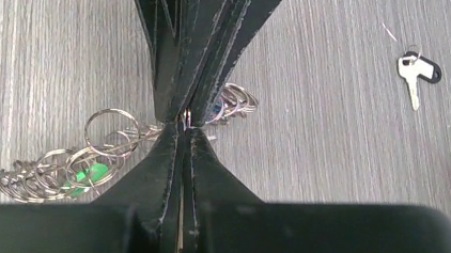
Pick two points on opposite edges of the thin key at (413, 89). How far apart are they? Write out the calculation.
Real size ~ 5.2 cm
Edges: (407, 57), (417, 109)
Size in pixels = sqrt((417 - 407)**2 + (109 - 57)**2) = 53 px
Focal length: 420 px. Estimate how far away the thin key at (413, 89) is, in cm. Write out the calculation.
Depth = focal length * real size / size in pixels = 420 * 5.2 / 53 = 41.2 cm
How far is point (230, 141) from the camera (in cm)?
33.6
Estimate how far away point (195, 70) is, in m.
0.140
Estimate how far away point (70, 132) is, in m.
0.299
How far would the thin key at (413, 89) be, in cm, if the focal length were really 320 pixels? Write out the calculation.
Depth = focal length * real size / size in pixels = 320 * 5.2 / 53 = 31.4 cm
